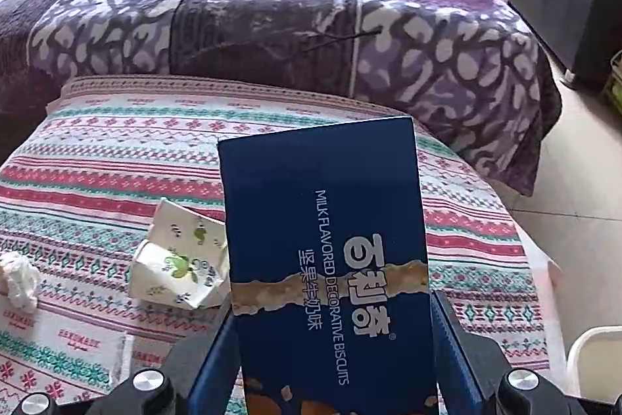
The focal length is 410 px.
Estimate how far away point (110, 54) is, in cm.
50.4
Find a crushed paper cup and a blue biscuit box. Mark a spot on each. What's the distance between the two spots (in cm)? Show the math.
Crushed paper cup: pixel (177, 258), depth ≈ 28.9 cm
Blue biscuit box: pixel (325, 254), depth ≈ 10.4 cm
Offset across the image ≈ 12.1 cm
Depth offset = 28.9 - 10.4 = 18.5 cm
Distance = √(offset across the image² + depth offset²) = √(12.1² + 18.5²) = 22.1 cm
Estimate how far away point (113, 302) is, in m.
0.283
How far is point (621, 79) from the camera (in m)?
0.956
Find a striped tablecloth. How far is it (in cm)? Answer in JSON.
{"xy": [81, 188], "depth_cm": 35.3}
